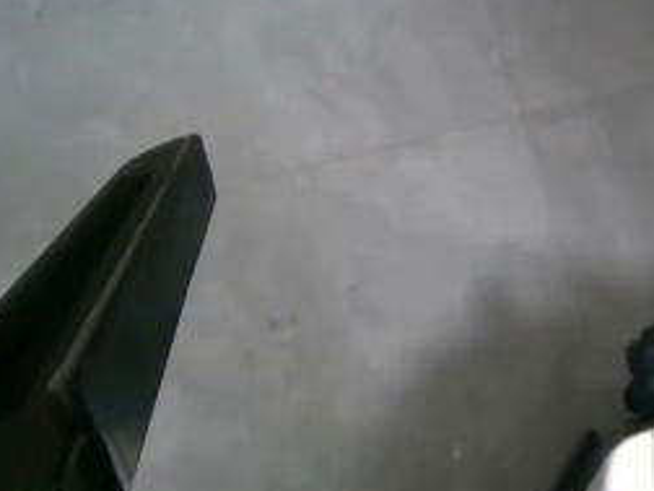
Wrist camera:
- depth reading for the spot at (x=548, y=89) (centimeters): 77.5
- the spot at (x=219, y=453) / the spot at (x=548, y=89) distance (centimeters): 44.5
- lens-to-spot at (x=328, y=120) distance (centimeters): 79.9
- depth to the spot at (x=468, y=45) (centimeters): 79.3
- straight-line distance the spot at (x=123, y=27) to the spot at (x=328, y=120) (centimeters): 21.8
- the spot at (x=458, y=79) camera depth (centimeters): 78.9
